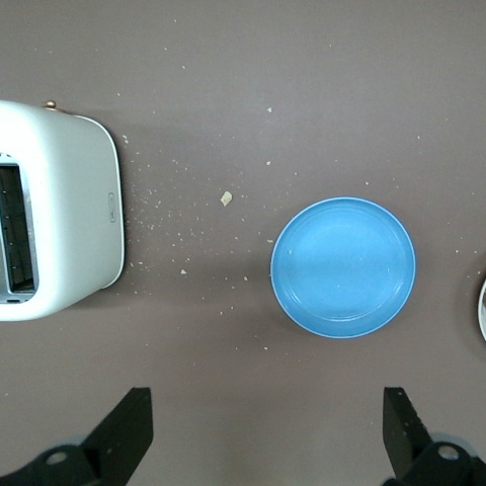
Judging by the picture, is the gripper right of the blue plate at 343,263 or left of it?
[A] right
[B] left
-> B
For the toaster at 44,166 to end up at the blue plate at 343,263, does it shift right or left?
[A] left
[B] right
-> B
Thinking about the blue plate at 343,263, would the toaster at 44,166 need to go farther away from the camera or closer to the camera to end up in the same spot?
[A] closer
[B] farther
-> B
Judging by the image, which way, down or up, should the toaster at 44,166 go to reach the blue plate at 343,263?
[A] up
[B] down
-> B
